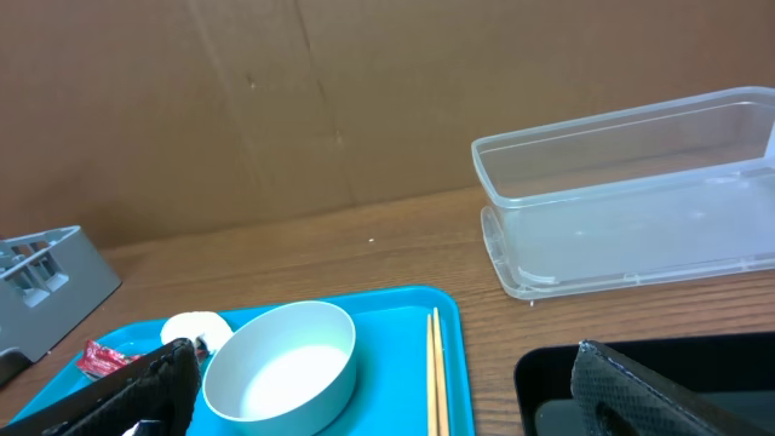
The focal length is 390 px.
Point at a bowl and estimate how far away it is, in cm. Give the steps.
Location: (279, 385)
Opposite edges: (207, 368), (355, 368)
Size in the image = 355 - 207 = 148 px
Real size ≈ 11.7 cm
Distance from the camera = focal length · real size / size in the image = 390 · 11.7 / 148 = 30.8 cm
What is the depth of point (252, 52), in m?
0.56
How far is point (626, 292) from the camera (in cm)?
35.0
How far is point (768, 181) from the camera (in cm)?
29.5
